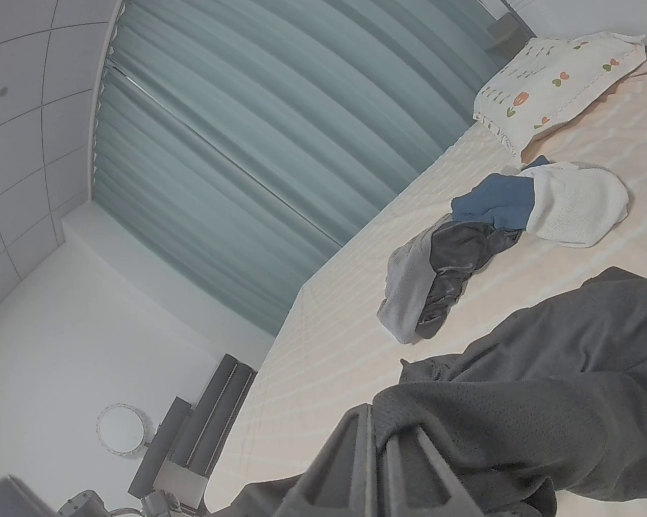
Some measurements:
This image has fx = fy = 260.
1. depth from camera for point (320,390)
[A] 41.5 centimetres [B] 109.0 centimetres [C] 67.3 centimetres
C
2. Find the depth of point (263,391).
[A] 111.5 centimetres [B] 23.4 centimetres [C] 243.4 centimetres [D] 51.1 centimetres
A
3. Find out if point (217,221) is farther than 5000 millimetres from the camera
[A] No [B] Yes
A
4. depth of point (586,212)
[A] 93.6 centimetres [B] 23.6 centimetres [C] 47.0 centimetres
B
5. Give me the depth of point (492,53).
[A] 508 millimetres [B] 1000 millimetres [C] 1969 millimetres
B
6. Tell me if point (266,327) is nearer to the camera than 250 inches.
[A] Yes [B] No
A
